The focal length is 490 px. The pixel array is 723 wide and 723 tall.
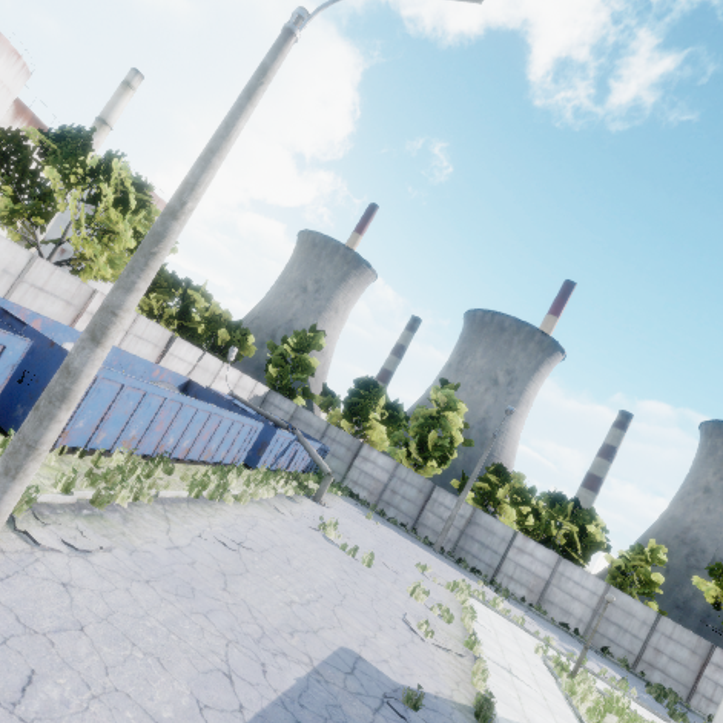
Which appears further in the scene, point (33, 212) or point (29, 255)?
point (33, 212)

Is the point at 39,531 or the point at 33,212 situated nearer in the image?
the point at 39,531

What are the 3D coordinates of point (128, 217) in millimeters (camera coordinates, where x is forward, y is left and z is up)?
(20756, 10386, 6399)

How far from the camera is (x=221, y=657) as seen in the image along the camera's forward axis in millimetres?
7149

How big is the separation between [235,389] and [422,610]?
20579 mm

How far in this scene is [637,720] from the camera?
1812 centimetres

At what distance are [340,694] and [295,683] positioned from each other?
0.96m

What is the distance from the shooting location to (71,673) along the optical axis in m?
5.16

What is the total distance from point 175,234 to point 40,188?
17.4 m

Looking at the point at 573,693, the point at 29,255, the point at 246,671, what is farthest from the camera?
the point at 573,693

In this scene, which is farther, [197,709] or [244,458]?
[244,458]

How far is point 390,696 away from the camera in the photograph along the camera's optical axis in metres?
9.10

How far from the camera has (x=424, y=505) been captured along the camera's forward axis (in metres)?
34.7

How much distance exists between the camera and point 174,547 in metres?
9.78

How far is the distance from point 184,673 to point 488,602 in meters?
21.7

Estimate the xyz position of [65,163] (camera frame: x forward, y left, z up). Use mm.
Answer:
(18533, 11936, 7962)

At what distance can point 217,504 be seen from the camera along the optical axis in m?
14.4

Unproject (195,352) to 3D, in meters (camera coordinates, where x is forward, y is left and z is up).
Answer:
(26.15, 9.16, 0.50)

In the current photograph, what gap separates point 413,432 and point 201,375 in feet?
55.7

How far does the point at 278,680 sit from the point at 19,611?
3903 millimetres

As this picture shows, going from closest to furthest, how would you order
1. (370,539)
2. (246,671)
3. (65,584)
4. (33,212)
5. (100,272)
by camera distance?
(65,584), (246,671), (33,212), (100,272), (370,539)

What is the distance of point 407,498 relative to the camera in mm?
35009

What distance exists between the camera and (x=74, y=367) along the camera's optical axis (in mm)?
6330
